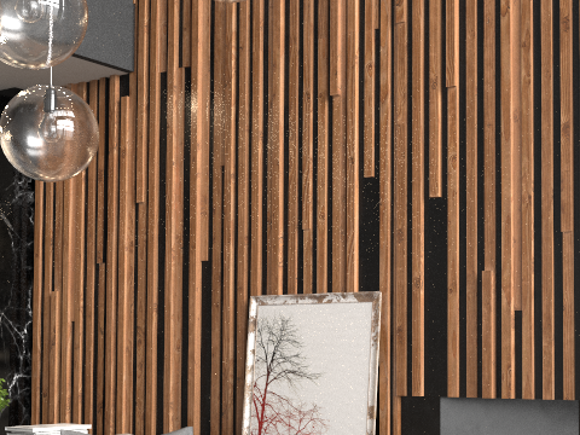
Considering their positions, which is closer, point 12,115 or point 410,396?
point 12,115

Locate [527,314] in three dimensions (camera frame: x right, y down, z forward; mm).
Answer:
(939, 383, 4111)

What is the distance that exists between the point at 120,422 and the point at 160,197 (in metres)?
1.17

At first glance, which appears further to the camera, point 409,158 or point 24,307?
point 24,307

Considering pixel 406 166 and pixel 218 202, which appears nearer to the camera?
pixel 406 166

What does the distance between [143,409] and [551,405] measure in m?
2.10

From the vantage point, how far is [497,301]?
13.8 feet

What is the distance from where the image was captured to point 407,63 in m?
4.62

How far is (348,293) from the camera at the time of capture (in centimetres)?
462

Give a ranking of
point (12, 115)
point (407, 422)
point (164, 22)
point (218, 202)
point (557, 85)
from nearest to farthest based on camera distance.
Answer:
point (12, 115)
point (557, 85)
point (407, 422)
point (218, 202)
point (164, 22)

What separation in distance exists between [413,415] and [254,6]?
2095 millimetres

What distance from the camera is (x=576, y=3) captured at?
4.16 metres

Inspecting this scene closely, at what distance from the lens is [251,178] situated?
5.06m

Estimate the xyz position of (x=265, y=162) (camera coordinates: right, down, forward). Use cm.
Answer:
(-11, -25, 505)

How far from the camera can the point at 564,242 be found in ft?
13.3

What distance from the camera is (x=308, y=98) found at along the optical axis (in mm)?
4911

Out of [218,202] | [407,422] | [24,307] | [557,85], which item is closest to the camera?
[557,85]

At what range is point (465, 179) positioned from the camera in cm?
437

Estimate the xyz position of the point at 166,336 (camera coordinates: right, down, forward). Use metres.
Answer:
(-0.61, 0.59, 5.29)

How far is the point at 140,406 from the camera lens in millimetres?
5375

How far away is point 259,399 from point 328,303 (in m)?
0.56

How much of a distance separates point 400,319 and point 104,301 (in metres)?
1.84

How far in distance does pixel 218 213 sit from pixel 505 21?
1.69m
